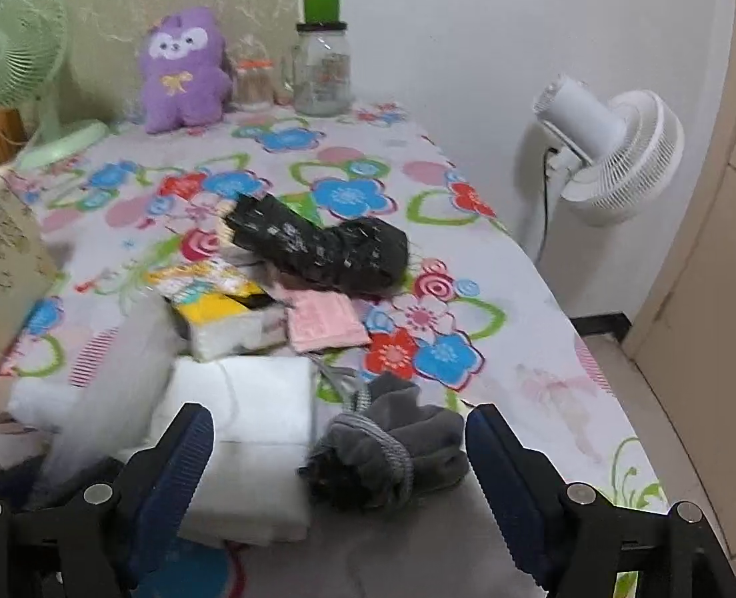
Which is the closer of the two, the point at (175,401) or the point at (560,263)?
point at (175,401)
Can you tell me which is farther away, the point at (138,247) or the point at (626,300)?
point at (626,300)
please estimate depth for the point at (627,495)
Report lengths in centimeters. A rough figure will do. Leave out the unit.
15
Is the point at (67,496) less than 20 centimeters away from where the picture was taken?
yes
